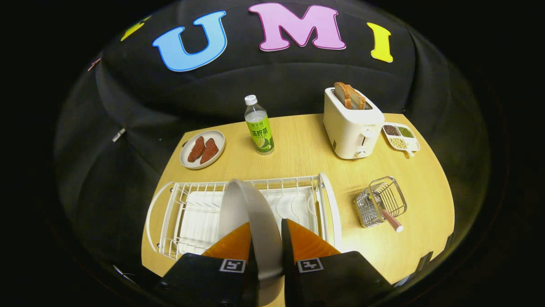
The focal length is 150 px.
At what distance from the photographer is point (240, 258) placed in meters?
0.07

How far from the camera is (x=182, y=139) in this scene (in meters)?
0.64

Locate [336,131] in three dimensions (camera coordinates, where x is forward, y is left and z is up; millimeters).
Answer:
(382, -175, 70)

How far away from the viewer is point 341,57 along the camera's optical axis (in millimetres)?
432

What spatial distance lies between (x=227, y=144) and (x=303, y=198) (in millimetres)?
356

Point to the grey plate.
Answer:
[251, 210]

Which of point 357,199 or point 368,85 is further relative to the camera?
point 368,85

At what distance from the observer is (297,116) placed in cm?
60.9

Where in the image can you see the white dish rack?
(328, 206)

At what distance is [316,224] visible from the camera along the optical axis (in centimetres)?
27.7

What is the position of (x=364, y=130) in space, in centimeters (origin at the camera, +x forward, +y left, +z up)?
(30.1, -21.7, 6.4)

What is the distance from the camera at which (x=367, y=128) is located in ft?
0.97

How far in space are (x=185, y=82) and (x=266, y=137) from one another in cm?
43.7

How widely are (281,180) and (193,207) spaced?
0.862 feet

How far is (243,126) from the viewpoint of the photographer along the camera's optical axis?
611 millimetres

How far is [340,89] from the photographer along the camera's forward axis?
33.4 cm

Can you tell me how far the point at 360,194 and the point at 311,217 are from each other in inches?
5.00

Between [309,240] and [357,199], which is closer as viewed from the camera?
[309,240]

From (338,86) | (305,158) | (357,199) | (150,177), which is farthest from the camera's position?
(150,177)
